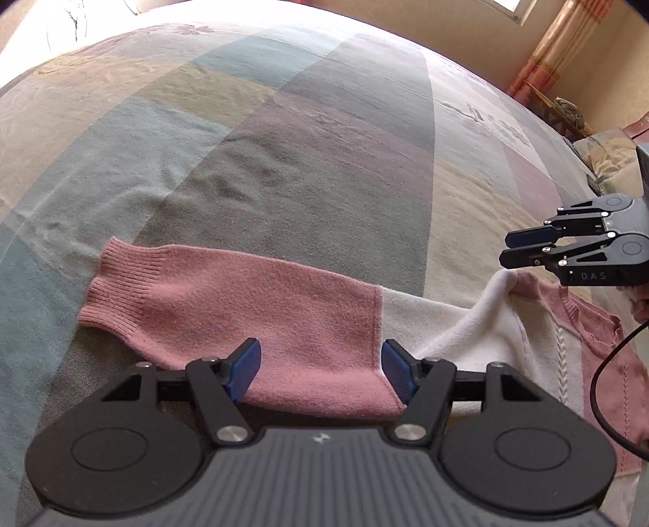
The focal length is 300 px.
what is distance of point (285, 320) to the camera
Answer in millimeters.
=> The distance from the camera to point (285, 320) is 207 millimeters.
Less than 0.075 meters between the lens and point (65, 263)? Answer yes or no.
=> no
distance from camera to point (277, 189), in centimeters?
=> Point (277, 189) is at a depth of 28 centimeters.
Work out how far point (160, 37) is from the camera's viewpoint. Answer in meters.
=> Point (160, 37) has a depth from the camera of 0.43 meters.
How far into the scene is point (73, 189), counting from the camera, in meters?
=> Point (73, 189) lies at roughly 0.21 meters from the camera.
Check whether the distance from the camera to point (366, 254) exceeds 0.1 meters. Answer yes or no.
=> yes
